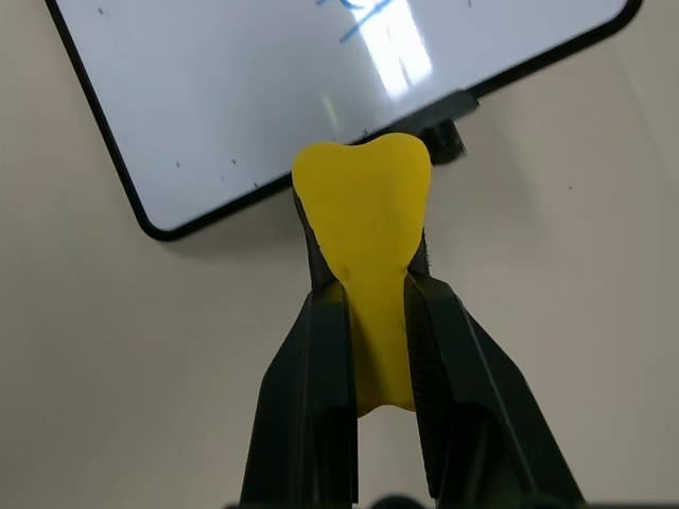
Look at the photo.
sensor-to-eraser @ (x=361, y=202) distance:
9.7 cm
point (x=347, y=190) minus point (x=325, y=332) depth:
2.7 cm
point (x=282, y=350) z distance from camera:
7.0 cm
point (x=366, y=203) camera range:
9.7 cm
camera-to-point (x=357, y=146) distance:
10.3 cm
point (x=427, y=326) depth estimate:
7.5 cm
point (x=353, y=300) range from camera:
9.1 cm
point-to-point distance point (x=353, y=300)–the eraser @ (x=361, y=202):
2.3 cm
